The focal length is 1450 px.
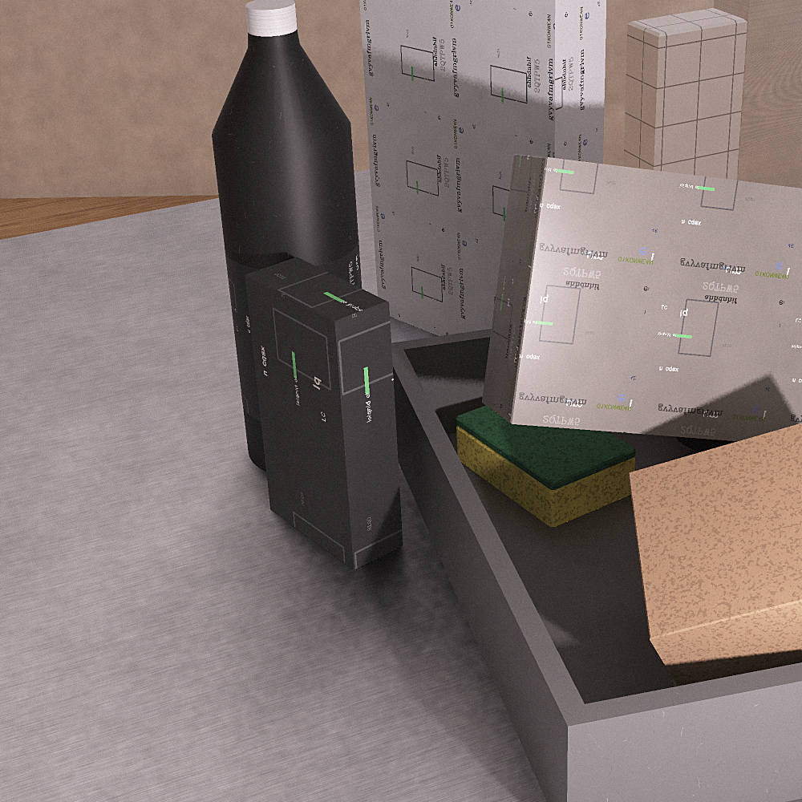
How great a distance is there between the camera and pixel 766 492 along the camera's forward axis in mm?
732

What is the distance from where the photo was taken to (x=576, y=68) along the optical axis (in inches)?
39.12

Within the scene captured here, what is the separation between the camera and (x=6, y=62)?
3745 mm

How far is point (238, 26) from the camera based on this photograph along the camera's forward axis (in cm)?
364.9

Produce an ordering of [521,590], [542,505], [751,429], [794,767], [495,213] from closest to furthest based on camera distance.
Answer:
[794,767]
[521,590]
[751,429]
[542,505]
[495,213]

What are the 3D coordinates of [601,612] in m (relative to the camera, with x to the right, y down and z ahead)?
(0.116, 0.122, 0.840)

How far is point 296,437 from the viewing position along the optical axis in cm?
89.3

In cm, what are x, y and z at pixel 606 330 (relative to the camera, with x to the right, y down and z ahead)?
(11.6, -4.0, 81.7)

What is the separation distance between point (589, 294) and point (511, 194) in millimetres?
82

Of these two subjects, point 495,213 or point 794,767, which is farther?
point 495,213

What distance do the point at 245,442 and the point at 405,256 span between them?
0.22m

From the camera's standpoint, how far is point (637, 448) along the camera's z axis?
3.271 ft

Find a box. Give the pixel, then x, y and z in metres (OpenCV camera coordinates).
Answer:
(327,408), at (-0.043, 0.004, 0.850)

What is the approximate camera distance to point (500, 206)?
106.4 centimetres

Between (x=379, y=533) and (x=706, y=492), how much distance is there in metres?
0.23

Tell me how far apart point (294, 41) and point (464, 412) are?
0.29m

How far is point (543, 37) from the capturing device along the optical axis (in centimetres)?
97.5

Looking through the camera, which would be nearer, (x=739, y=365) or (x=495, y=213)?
(x=739, y=365)
